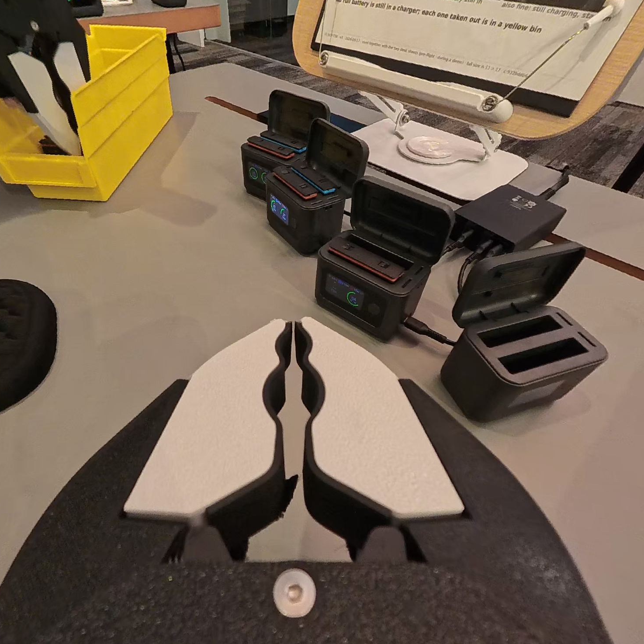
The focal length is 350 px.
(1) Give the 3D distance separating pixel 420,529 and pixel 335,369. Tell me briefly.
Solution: ~0.047 m
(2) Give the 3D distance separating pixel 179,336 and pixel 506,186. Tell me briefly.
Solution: ~0.373 m
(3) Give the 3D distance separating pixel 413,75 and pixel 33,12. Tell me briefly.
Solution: ~0.334 m
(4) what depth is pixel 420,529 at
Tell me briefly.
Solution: 0.060 m or so.
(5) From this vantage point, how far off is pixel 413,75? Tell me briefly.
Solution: Looks like 0.374 m.
